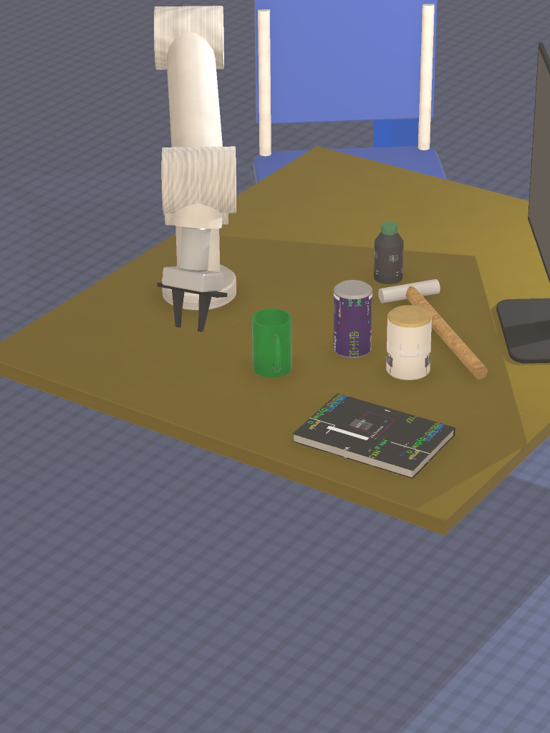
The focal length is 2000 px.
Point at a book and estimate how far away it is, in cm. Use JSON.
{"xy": [374, 435], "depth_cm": 319.7}
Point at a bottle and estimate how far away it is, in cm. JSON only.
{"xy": [388, 255], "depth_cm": 365.5}
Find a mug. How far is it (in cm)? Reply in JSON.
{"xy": [271, 342], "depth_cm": 335.7}
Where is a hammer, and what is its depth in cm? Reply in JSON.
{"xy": [437, 321], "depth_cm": 350.7}
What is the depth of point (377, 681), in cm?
377.0
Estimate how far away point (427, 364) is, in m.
3.38
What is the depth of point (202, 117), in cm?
310.8
